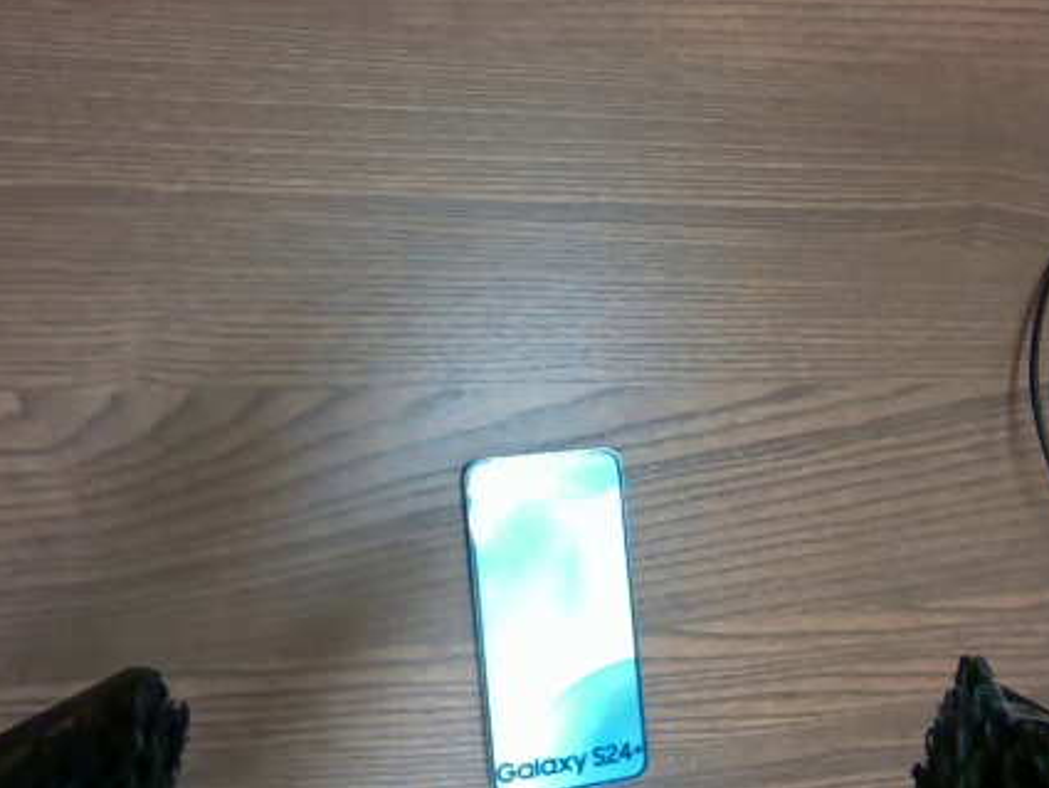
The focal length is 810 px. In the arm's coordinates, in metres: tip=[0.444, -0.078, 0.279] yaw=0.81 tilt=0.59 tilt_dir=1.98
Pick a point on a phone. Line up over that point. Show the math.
Phone: at (546, 500)
Spot straight below the gripper: (407, 553)
Offset right in the image ≈ 0.063 m
Offset up in the image ≈ 0.025 m
Image right, in the arm's axes = (cos(yaw), sin(yaw)) = (cos(0.81), sin(0.81)) = (0.689, 0.724)
Image up, in the arm's axes = (-sin(yaw), cos(yaw)) = (-0.724, 0.689)
Move = offset right · image right + offset up · image up = 0.063 · (0.689, 0.724) + 0.025 · (-0.724, 0.689) = (0.025, 0.063) m
Goal = tip + move = (0.444, -0.078) + (0.025, 0.063) = (0.469, -0.015) m
Length of the move = √(0.025² + 0.063²) = 0.068 m
Lined up before the move (within 0.02 m)? 0.068 ≥ 0.02, so no
